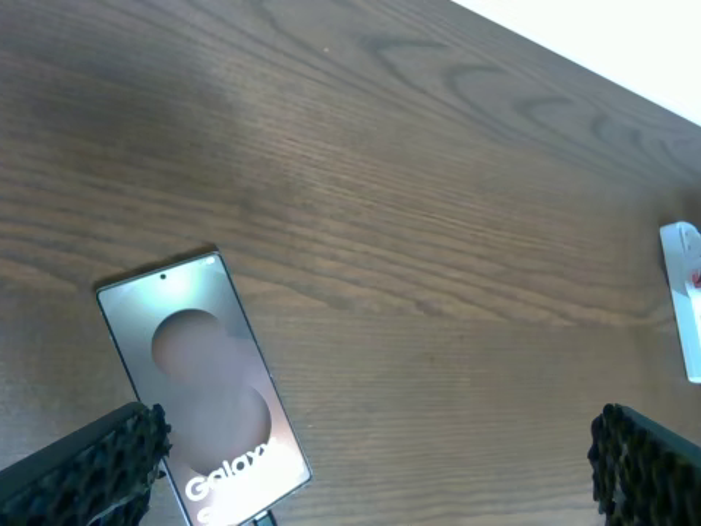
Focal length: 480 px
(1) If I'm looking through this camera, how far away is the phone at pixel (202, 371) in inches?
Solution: 11.7 in
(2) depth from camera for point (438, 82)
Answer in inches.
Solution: 18.6 in
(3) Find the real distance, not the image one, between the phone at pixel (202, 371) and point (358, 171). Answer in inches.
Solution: 7.9 in
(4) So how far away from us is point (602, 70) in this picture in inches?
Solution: 24.9 in
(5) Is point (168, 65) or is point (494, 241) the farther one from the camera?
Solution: point (494, 241)
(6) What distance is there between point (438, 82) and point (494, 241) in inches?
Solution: 6.7 in
